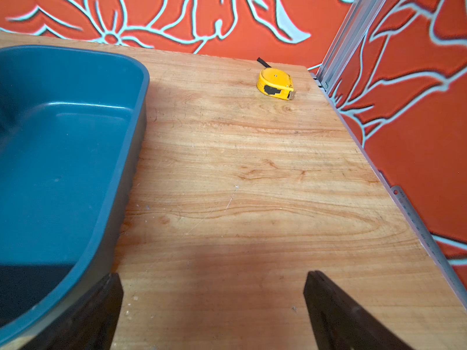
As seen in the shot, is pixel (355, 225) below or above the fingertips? above
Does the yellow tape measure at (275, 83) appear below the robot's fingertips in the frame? no
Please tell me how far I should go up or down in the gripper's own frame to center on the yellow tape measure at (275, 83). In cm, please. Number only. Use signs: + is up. 6.3
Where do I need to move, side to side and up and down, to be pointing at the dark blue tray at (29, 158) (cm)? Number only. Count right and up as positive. [-18.7, 0.9]
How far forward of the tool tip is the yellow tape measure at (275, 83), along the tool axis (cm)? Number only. 29.0
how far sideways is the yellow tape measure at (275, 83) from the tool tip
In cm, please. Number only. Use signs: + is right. 10.0
